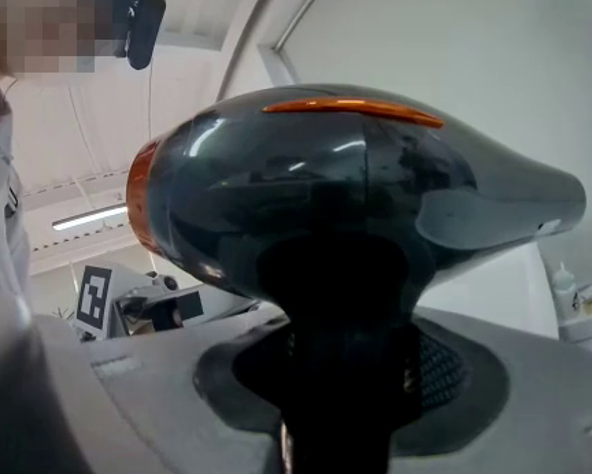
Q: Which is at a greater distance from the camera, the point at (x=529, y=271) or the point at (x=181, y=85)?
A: point at (x=181, y=85)
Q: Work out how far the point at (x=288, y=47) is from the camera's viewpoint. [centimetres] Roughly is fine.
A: 117
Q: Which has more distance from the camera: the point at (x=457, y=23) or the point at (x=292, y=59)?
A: point at (x=292, y=59)
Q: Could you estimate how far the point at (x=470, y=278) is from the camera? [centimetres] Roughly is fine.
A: 53
